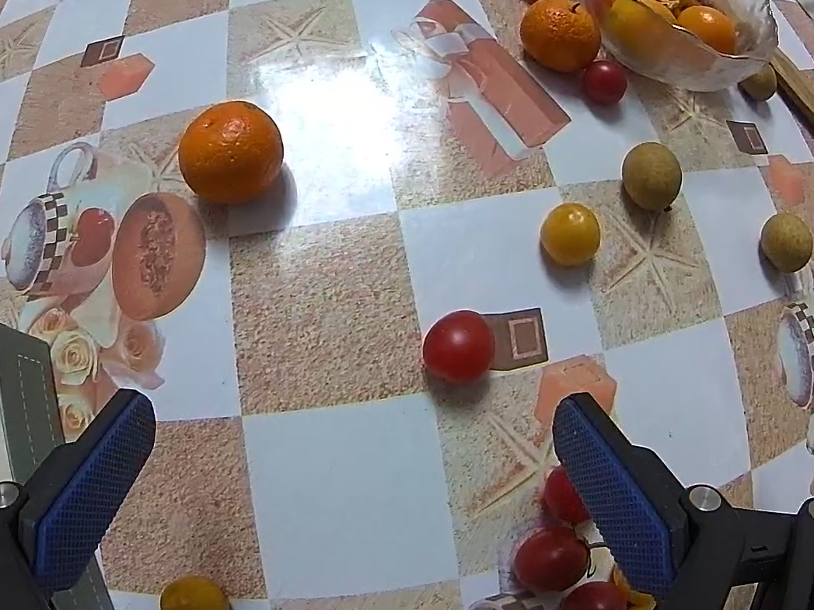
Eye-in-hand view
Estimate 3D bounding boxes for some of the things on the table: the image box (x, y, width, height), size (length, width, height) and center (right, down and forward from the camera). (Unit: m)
1. red cherry tomato: [513, 526, 76, 65]; [0.022, 0.020, 0.019]; [0.047, 0.082, 0.137] m
2. red cherry tomato: [581, 59, 47, 47]; [0.021, 0.016, 0.016]; [0.090, -0.094, 0.186] m

